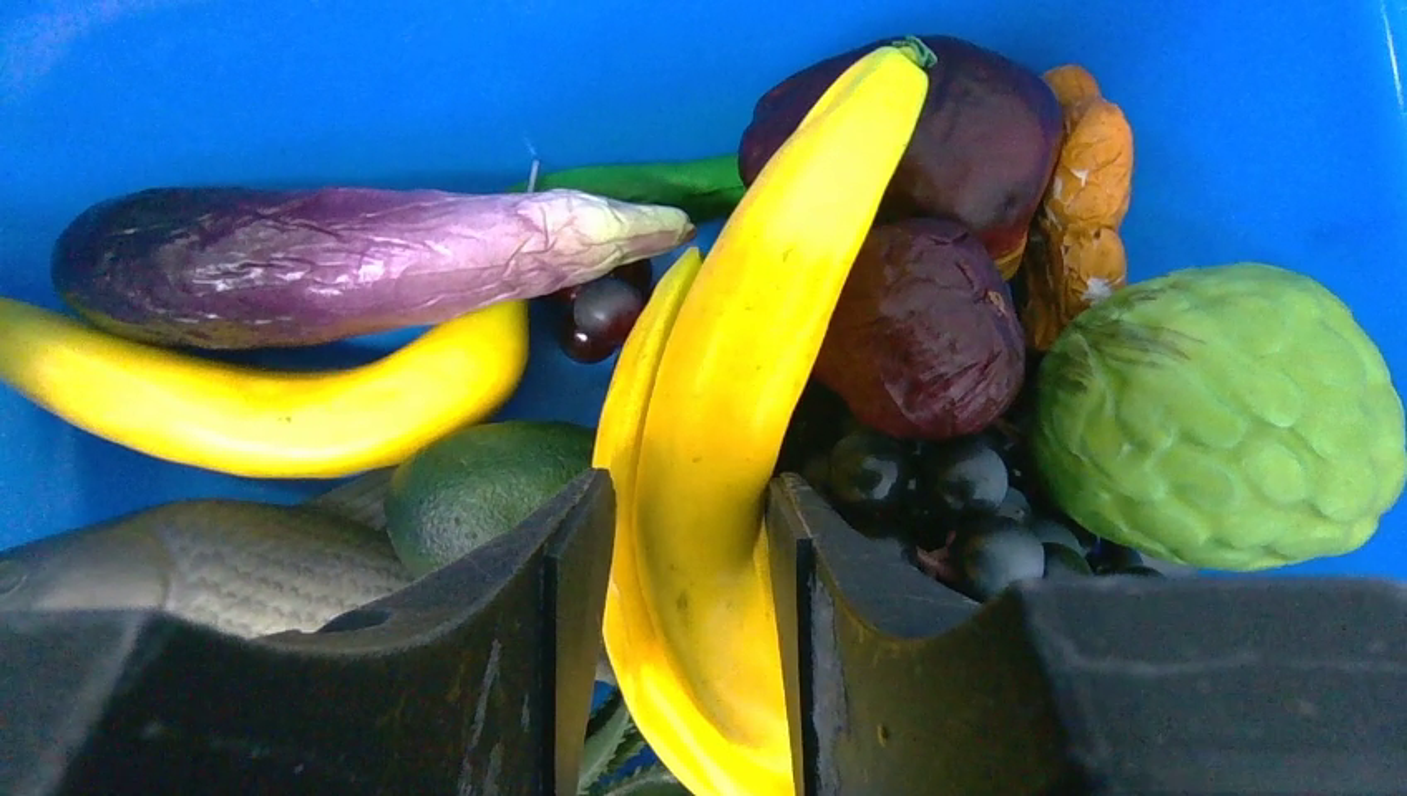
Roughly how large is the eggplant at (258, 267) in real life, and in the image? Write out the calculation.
Actual size: about 14.9 cm
Endpoints: (52, 267), (614, 267)
Size in the image = 614 - 52 = 562 px
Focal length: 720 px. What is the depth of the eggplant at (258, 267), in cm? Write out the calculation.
Depth = focal length * actual size / size in the image = 720 * 14.9 / 562 = 19.1 cm
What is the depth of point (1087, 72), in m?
0.205
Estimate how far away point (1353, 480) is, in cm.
14.3
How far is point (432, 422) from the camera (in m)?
0.204
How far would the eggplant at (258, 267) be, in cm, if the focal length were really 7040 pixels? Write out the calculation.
Depth = focal length * actual size / size in the image = 7040 * 14.9 / 562 = 186.6 cm
